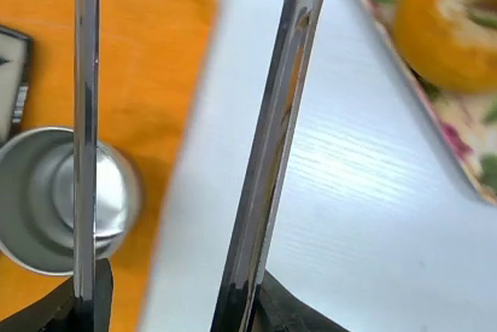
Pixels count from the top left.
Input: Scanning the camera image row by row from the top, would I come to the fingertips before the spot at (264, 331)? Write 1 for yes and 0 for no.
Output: 1
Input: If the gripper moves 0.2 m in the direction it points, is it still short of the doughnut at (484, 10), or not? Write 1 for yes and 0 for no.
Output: 0
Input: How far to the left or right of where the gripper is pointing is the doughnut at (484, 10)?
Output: Right 0.168 m
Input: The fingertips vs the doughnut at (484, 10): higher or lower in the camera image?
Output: Lower
